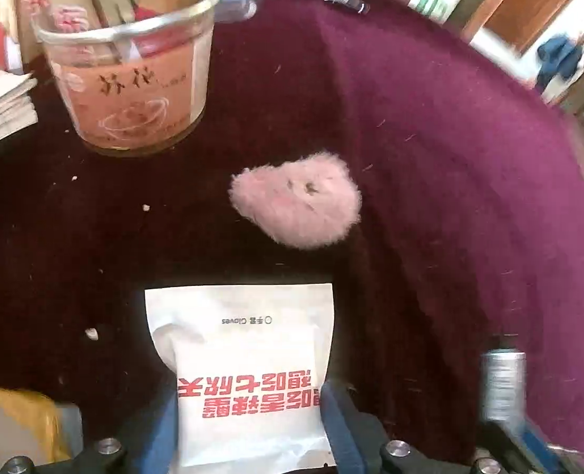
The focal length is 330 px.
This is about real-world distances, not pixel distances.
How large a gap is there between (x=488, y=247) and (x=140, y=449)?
23.8 centimetres

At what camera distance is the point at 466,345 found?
0.167 meters

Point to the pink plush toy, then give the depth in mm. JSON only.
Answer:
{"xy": [299, 199], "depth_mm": 165}

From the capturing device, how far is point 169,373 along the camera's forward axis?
0.107m

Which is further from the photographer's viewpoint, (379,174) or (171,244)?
(379,174)

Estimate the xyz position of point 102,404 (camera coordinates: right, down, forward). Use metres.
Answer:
(-0.078, 0.067, 0.104)

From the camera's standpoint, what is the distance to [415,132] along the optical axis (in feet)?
0.755

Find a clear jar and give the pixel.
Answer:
[132,78]

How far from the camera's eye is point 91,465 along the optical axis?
0.170ft

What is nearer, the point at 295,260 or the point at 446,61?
the point at 295,260

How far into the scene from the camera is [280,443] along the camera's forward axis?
4.22 inches

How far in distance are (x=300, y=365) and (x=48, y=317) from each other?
4.54 inches

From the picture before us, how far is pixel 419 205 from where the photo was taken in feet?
0.648

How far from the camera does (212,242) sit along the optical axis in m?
0.149

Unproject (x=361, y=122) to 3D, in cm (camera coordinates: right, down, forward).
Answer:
(4.9, -8.1, 21.4)

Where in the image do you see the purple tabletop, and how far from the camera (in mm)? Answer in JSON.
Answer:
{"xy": [467, 173], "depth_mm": 232}

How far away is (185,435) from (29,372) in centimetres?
8.0

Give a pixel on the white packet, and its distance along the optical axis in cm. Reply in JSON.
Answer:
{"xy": [249, 357], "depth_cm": 11.6}

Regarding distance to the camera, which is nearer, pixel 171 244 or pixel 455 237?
pixel 171 244

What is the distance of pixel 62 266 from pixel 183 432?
0.096 metres

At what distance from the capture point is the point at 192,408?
0.101 meters
